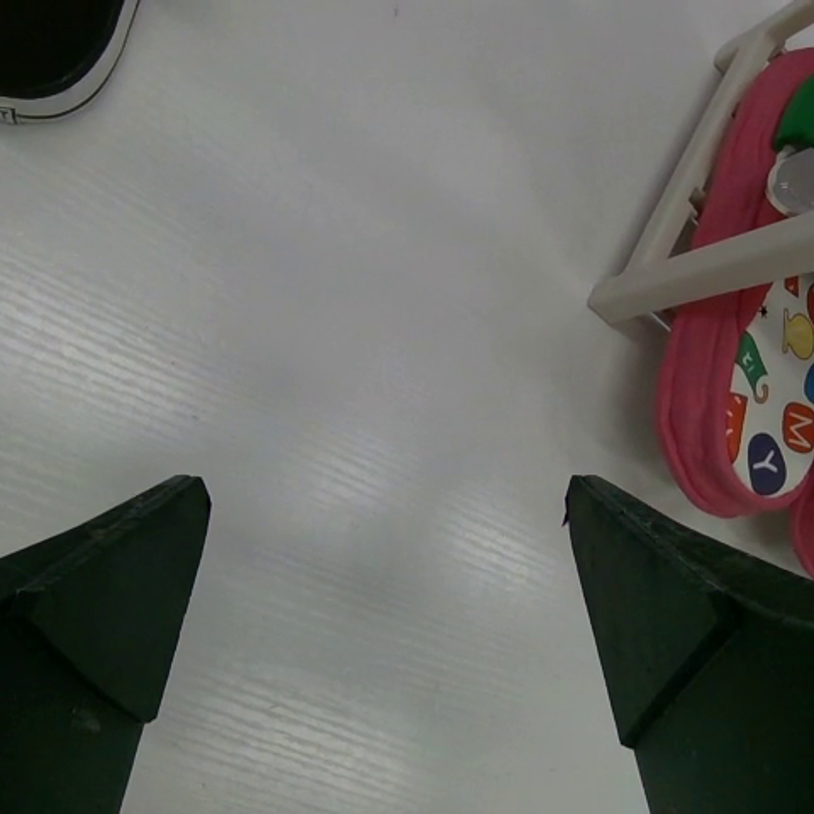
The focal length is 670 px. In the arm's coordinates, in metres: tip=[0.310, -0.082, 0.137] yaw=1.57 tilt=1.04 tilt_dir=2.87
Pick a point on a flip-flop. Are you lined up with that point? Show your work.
Flip-flop: at (763, 346)
Where the gripper would land if lowered vertically: (267, 483)
Offset right in the picture ≈ 0.197 m
Offset up in the picture ≈ 0.057 m
Picture right, in the arm's axes = (cos(yaw), sin(yaw)) = (cos(1.57), sin(1.57)) = (0.001, 1.000)
Picture up, in the arm's axes = (-sin(yaw), cos(yaw)) = (-1.000, 0.001)
Move = offset right × picture right + offset up × picture up = 0.197 × (0.001, 1.000) + 0.057 × (-1.000, 0.001) = (-0.057, 0.197) m
New position = tip + move = (0.310, -0.082) + (-0.057, 0.197) = (0.253, 0.115) m
Distance to move = √((-0.057)² + 0.197²) = 0.205 m
Lined up (within 0.02 m)? 0.205 ≥ 0.02, so no
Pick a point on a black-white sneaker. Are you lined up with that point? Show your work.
Black-white sneaker: at (21, 60)
Where the gripper would land if lowered vertically: (267, 483)
Offset right in the picture ≈ -0.087 m
Offset up in the picture ≈ 0.131 m
Picture right, in the arm's axes = (cos(yaw), sin(yaw)) = (cos(1.57), sin(1.57)) = (0.001, 1.000)
Picture up, in the arm's axes = (-sin(yaw), cos(yaw)) = (-1.000, 0.001)
Move = offset right × picture right + offset up × picture up = -0.087 × (0.001, 1.000) + 0.131 × (-1.000, 0.001) = (-0.131, -0.087) m
New position = tip + move = (0.310, -0.082) + (-0.131, -0.087) = (0.179, -0.169) m
Distance to move = √((-0.131)² + (-0.087)²) = 0.157 m
Lined up (within 0.02 m)? 0.157 ≥ 0.02, so no
